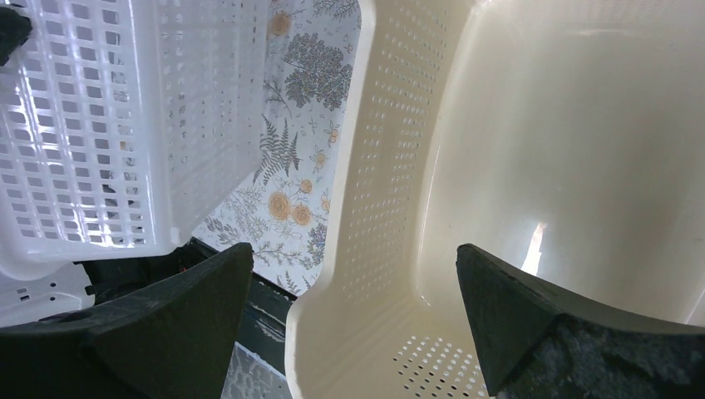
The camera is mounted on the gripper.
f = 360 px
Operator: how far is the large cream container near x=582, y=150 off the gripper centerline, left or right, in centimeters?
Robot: 19.7 cm right
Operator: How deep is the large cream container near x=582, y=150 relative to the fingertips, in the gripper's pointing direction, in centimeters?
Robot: 15.2 cm
